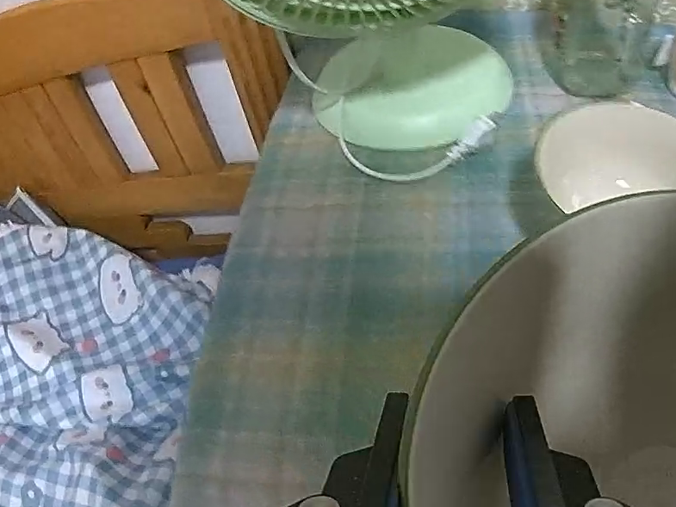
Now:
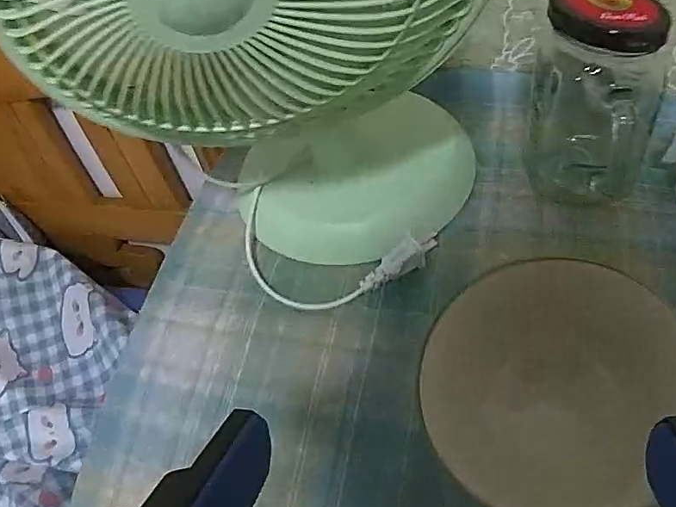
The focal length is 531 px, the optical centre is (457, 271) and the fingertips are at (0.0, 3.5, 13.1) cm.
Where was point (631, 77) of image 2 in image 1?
out of view
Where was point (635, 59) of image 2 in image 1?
out of view
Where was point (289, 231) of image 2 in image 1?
[374, 127]
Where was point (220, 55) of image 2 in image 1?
out of view
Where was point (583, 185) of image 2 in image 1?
[604, 77]
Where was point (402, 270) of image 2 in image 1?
[479, 143]
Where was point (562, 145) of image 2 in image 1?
[584, 46]
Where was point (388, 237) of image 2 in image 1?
[460, 122]
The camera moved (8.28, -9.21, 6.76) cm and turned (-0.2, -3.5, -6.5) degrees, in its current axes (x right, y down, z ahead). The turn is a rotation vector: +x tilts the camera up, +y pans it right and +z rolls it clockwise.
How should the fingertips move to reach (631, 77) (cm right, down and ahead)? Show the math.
Same point in image 1: out of view, so can't triangulate
Estimated depth ≈ 26.7 cm
Right of the camera ≈ 9.6 cm
Down from the camera ≈ -10.7 cm
From the fingertips = (right, down, depth) − fingertips = (9.6, -10.7, 26.7) − (0.0, 3.5, 13.1) = (9.6, -14.2, 13.6) cm
Would closing now pinch that exact spot? no
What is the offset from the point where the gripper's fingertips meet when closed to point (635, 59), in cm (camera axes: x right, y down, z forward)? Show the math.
Same point in image 1: out of view, so can't triangulate
Estimated depth ≈ 26.3 cm
Right of the camera ≈ 9.8 cm
Down from the camera ≈ -11.6 cm
From the fingertips = (right, down, depth) − fingertips = (9.8, -11.6, 26.3) − (0.0, 3.5, 13.1) = (9.8, -15.1, 13.2) cm
Would closing now pinch that exact spot? no
